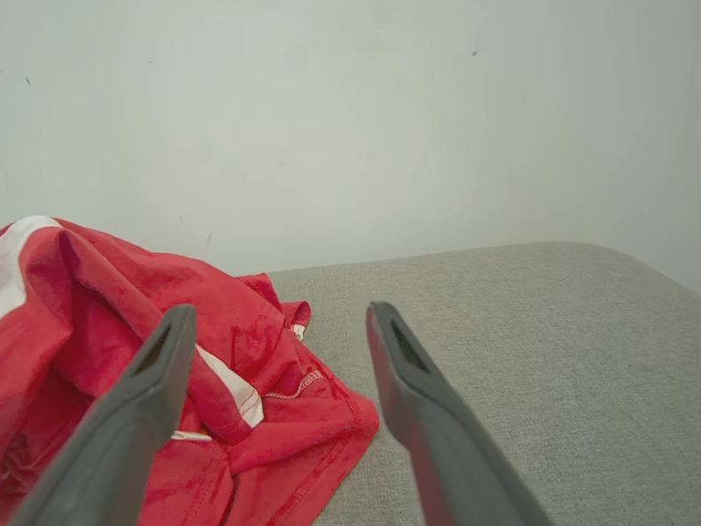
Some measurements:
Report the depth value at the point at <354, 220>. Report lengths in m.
roughly 0.629 m
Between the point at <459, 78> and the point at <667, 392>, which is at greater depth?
the point at <459, 78>
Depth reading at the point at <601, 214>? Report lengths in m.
roughly 0.663 m
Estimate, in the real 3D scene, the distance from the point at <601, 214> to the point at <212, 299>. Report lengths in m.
roughly 0.603 m
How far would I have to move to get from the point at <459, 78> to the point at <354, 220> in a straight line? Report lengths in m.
roughly 0.221 m
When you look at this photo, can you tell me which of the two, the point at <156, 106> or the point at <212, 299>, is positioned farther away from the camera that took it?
the point at <156, 106>
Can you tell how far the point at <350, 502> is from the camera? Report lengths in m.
roughly 0.215 m
